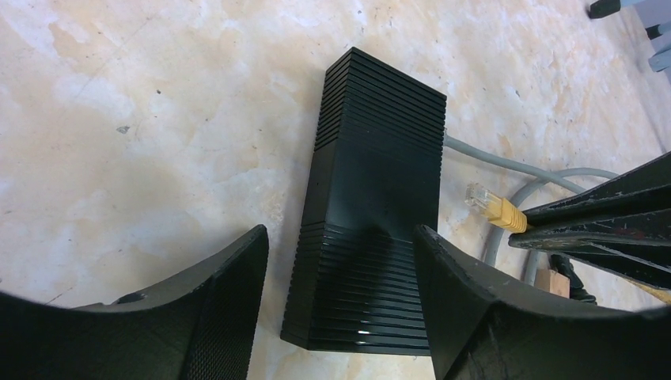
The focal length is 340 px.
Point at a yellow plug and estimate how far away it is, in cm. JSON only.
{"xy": [504, 215], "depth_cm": 18.2}
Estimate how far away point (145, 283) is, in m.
0.130
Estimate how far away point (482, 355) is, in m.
0.078
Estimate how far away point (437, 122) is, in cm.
18.8
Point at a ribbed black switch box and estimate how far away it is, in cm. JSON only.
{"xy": [353, 313], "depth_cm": 14.3}
